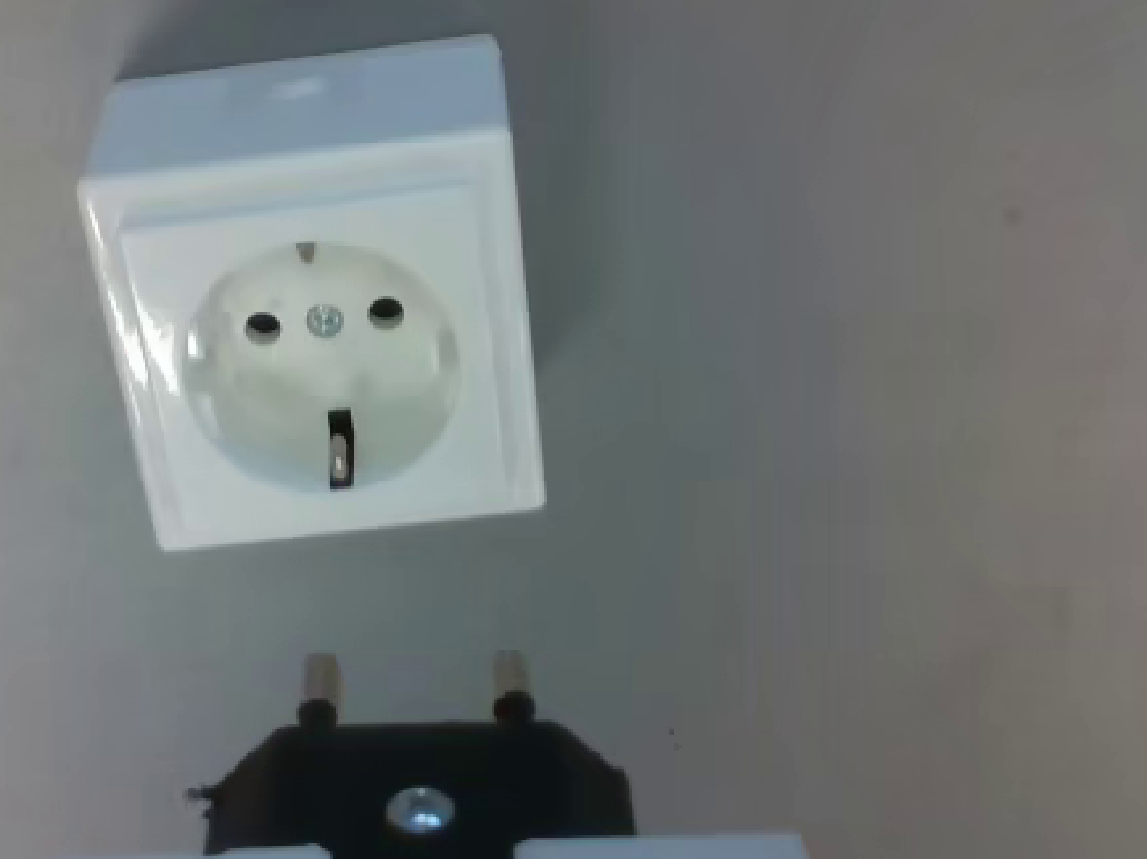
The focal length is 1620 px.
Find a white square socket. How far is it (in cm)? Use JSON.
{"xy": [305, 220], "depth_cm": 22.1}
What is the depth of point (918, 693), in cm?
31.9
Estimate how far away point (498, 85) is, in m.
0.236
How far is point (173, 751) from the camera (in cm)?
32.7
